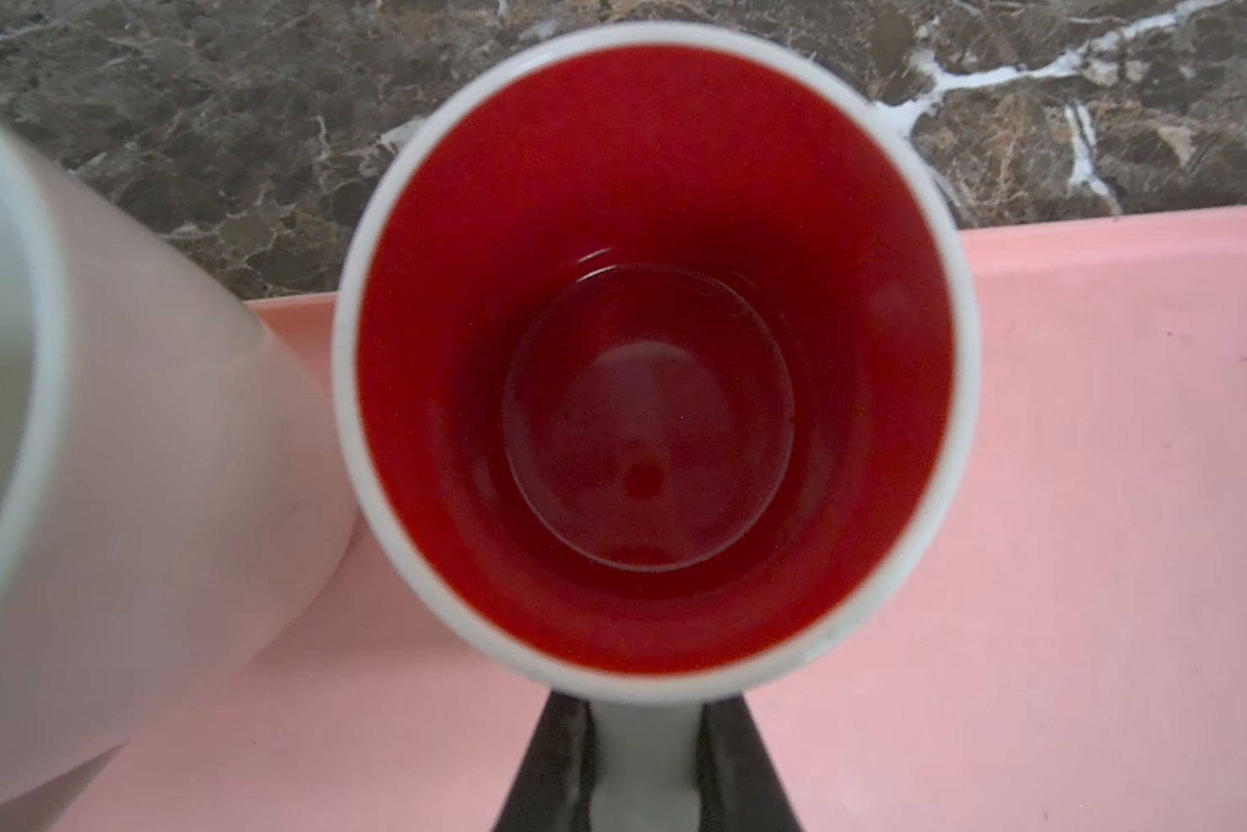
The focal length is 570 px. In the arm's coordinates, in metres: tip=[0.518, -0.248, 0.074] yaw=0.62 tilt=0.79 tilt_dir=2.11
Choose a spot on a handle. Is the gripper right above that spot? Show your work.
Handle: pixel (645, 794)
Where the gripper would land: (636, 691)
Offset right in the picture: about -0.001 m
Offset up in the picture: about -0.009 m
Picture right, in the arm's axes = (cos(yaw), sin(yaw)) = (cos(0.62), sin(0.62)) = (0.814, 0.581)
Picture up, in the arm's axes = (-sin(yaw), cos(yaw)) = (-0.581, 0.814)
Move = offset right * picture right + offset up * picture up = -0.001 * (0.814, 0.581) + (-0.009) * (-0.581, 0.814) = (0.004, -0.008) m
New position = tip + move = (0.518, -0.248) + (0.004, -0.008) = (0.522, -0.256) m
Distance to move = sqrt(0.004^2 + (-0.008)^2) = 0.009 m
Lined up (within 0.02 m)? 0.009 < 0.02, so yes
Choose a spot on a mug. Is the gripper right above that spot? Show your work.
Mug: pixel (100, 505)
Where the gripper would land: (636, 691)
Offset right in the picture: about -0.056 m
Offset up in the picture: about 0.024 m
Picture right, in the arm's axes = (cos(yaw), sin(yaw)) = (cos(0.62), sin(0.62)) = (0.814, 0.581)
Picture up, in the arm's axes = (-sin(yaw), cos(yaw)) = (-0.581, 0.814)
Move = offset right * picture right + offset up * picture up = -0.056 * (0.814, 0.581) + 0.024 * (-0.581, 0.814) = (-0.060, -0.013) m
New position = tip + move = (0.518, -0.248) + (-0.060, -0.013) = (0.458, -0.261) m
Distance to move = sqrt((-0.060)^2 + (-0.013)^2) = 0.061 m
Lined up (within 0.02 m)? 0.061 >= 0.02, so no
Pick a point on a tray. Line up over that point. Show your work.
Tray: pixel (1152, 674)
Where the gripper would land: (636, 691)
Offset right in the picture: about 0.141 m
Offset up in the picture: about -0.009 m, after correcting for the viewing angle (in raw pixels, the point is above the landing spot)
Picture right, in the arm's axes = (cos(yaw), sin(yaw)) = (cos(0.62), sin(0.62)) = (0.814, 0.581)
Picture up, in the arm's axes = (-sin(yaw), cos(yaw)) = (-0.581, 0.814)
Move = offset right * picture right + offset up * picture up = 0.141 * (0.814, 0.581) + (-0.009) * (-0.581, 0.814) = (0.120, 0.075) m
New position = tip + move = (0.518, -0.248) + (0.120, 0.075) = (0.638, -0.173) m
Distance to move = sqrt(0.120^2 + 0.075^2) = 0.142 m
Lined up before the move (within 0.02 m)? 0.142 >= 0.02, so no
